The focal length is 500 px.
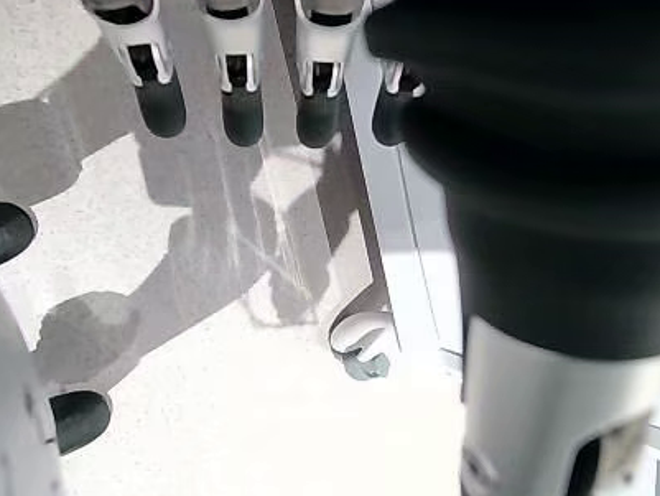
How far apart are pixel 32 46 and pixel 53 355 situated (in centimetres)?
36.7

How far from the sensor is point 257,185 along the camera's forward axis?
712 mm

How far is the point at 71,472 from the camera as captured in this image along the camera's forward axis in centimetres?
62.4

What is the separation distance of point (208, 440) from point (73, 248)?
0.334m

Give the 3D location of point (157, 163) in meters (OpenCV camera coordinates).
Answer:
(-0.225, -0.110, 0.644)

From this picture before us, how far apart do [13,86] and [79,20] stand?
0.361 ft

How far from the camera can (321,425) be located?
803mm

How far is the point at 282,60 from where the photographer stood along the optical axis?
710 millimetres

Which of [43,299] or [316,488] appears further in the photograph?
[316,488]

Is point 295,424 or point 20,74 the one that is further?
point 295,424

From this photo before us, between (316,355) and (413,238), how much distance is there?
28.0cm

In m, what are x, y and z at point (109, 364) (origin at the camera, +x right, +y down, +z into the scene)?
(-0.291, 0.154, 0.634)

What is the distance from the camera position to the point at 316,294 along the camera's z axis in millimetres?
773

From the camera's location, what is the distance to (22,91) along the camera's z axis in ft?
1.849

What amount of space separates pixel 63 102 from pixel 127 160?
0.096 m

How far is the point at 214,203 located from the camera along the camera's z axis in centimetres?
68.6

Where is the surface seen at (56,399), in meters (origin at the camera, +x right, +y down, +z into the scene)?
(-0.335, 0.186, 0.583)

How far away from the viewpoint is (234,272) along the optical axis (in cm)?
70.8

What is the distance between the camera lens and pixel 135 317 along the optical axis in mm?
646

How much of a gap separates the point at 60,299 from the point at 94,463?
22.9 centimetres
